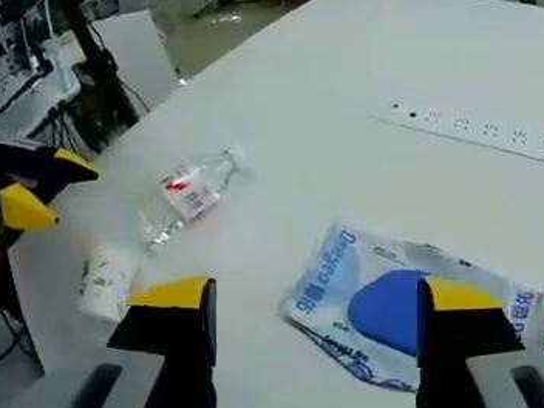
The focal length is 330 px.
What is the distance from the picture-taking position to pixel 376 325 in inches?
10.12

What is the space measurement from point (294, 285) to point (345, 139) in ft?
0.706

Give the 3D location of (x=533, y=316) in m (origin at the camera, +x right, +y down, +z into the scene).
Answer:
(0.206, 0.108, 0.194)

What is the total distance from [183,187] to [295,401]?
0.860 feet

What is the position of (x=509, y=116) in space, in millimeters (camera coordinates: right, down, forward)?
(329, -106, 354)

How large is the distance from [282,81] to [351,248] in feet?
1.292

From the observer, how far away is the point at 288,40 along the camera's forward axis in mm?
703

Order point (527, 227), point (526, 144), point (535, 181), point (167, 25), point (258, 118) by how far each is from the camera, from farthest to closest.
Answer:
point (167, 25), point (258, 118), point (526, 144), point (535, 181), point (527, 227)

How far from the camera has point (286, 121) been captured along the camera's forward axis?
494mm

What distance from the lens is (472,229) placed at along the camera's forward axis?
0.287 m

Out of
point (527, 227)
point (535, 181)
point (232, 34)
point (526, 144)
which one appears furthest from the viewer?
point (232, 34)

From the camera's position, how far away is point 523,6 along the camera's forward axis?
0.537 meters

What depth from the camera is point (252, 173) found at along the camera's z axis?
440 mm

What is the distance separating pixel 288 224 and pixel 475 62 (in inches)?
17.06

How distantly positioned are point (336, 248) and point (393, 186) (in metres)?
0.113

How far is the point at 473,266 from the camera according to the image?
25.2cm

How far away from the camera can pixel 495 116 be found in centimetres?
36.3

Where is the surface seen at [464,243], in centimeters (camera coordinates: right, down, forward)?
(18.6, 4.8, 28.2)

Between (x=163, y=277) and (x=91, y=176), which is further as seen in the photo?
(x=163, y=277)

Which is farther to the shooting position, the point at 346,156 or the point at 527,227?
the point at 346,156

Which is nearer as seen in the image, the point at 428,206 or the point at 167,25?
the point at 428,206

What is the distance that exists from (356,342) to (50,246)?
49.6 centimetres

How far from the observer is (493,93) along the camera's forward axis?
1.281 feet
